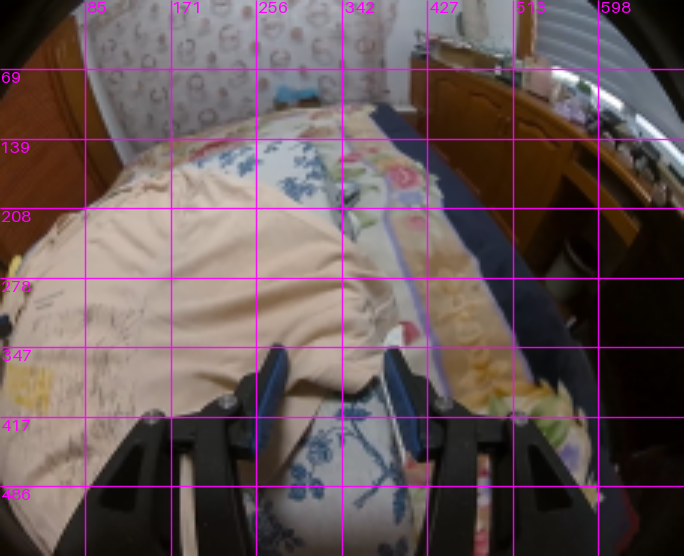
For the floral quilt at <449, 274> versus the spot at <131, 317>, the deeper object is the floral quilt at <449, 274>.
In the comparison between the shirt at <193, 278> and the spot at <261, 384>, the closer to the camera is the spot at <261, 384>.
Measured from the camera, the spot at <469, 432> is 6.2 cm away.
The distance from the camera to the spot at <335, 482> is 9.3 cm.
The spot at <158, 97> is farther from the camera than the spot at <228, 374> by 115.8 cm.
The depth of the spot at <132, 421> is 10.3 cm.
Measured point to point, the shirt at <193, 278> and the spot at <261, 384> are 10.4 cm apart.
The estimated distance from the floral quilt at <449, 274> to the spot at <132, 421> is 51.3 cm.
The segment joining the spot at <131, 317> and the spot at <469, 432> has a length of 20.4 cm.
